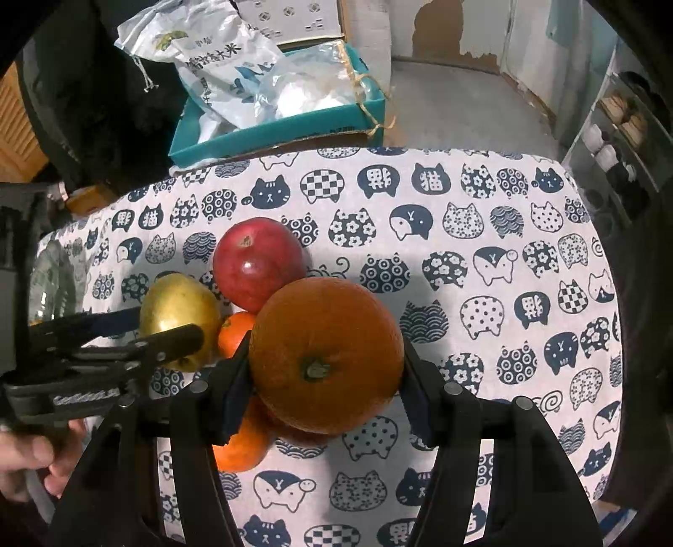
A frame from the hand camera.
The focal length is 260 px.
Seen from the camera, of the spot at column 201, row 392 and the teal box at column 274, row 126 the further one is the teal box at column 274, row 126.
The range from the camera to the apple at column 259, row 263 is 6.4 inches.
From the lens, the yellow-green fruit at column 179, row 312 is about 6.3 inches away.
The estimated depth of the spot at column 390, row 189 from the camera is 8.8 inches.
